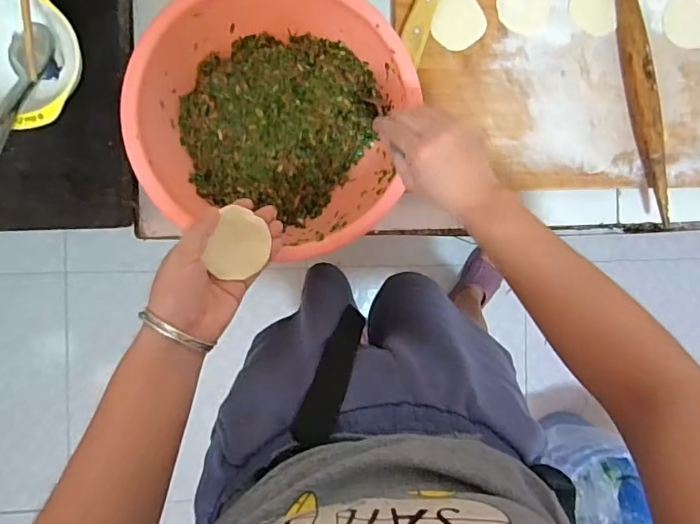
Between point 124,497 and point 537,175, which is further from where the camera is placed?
point 537,175

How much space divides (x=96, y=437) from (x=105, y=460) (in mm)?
18

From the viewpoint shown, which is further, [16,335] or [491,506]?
[16,335]

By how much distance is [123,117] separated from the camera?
0.499 metres

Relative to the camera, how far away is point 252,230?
1.493ft

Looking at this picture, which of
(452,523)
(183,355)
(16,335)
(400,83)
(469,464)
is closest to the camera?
(452,523)

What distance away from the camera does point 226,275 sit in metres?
0.456

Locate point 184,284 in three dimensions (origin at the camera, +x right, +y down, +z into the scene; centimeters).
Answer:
(-12.8, 1.5, 40.3)

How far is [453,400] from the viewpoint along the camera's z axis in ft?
1.439

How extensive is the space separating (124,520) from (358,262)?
104.4 centimetres

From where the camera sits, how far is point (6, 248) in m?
1.325

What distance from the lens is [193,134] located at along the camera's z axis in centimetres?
55.2

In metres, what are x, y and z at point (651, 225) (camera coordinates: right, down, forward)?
(0.409, -0.050, 0.621)

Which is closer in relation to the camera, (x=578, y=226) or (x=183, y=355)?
(x=183, y=355)

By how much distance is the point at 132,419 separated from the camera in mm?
382

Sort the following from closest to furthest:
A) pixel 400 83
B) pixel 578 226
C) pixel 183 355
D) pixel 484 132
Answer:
pixel 183 355
pixel 400 83
pixel 484 132
pixel 578 226

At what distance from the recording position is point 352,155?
58.3cm

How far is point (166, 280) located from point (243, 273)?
0.236 ft

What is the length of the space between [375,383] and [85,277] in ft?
3.825

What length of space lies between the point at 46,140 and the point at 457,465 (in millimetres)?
518

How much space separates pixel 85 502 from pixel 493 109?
53.1cm

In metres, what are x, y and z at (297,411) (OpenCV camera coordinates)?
(-0.042, 0.122, 0.431)

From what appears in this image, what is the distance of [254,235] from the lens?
0.456 metres
